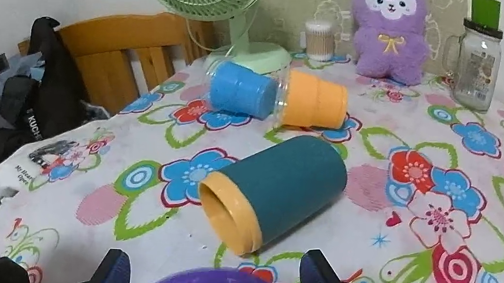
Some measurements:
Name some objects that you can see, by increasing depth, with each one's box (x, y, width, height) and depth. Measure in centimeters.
1. teal cylindrical container: [199, 136, 148, 119], 19.2 cm
2. orange cup: [276, 69, 72, 60], 30.2 cm
3. blue cup: [206, 60, 72, 60], 35.3 cm
4. cotton swab container: [305, 20, 30, 41], 49.7 cm
5. wooden chair: [58, 13, 156, 101], 82.0 cm
6. black bag: [14, 17, 75, 122], 84.7 cm

